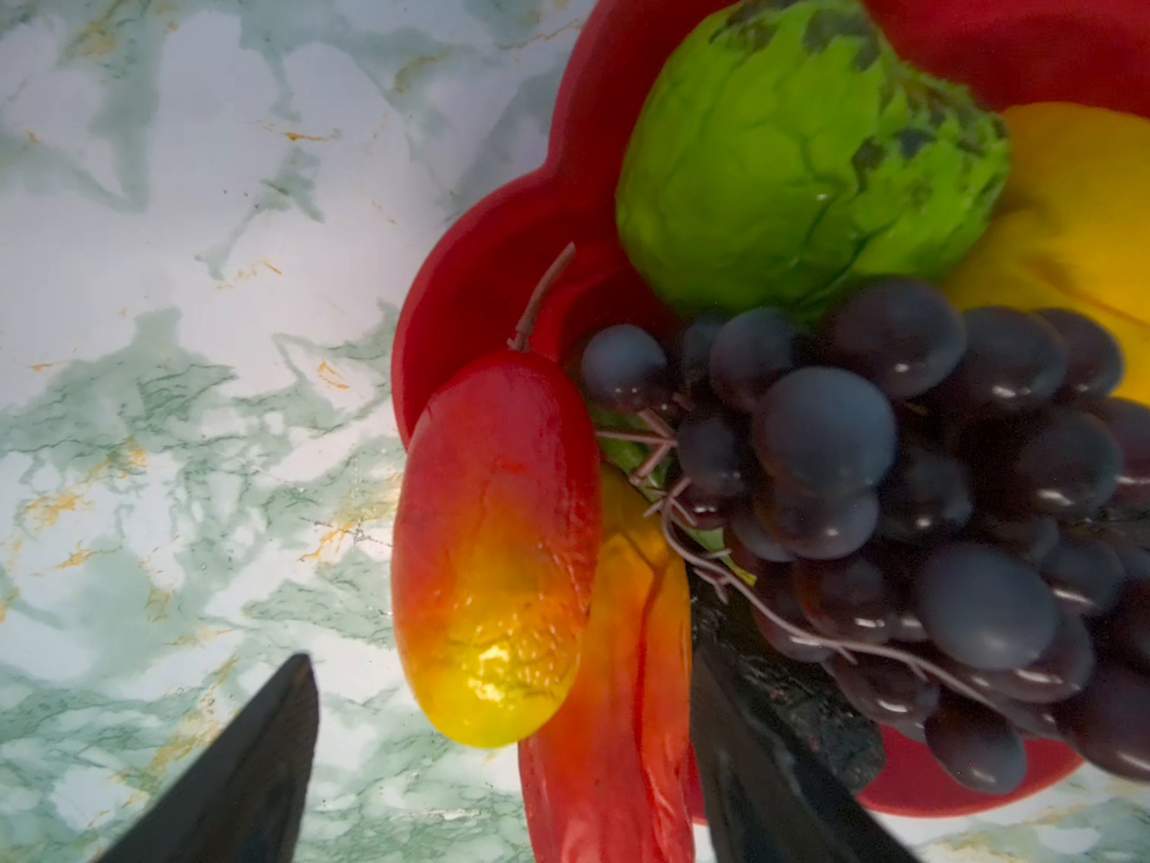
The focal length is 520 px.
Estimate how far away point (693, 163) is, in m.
0.10
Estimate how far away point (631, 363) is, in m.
0.11
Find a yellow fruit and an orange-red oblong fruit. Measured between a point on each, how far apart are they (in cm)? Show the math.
Yellow fruit: pixel (1097, 239), depth ≈ 10.0 cm
Orange-red oblong fruit: pixel (498, 509), depth ≈ 9.8 cm
Difference across the image ≈ 12.4 cm
Depth difference = 10.0 − 9.8 = 0.2 cm
Total distance = √(difference across the image² + depth difference²) = √(12.4² + 0.2²) = 12.4 cm
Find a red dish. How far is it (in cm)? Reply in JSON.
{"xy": [1030, 11], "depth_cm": 11.6}
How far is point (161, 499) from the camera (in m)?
0.20
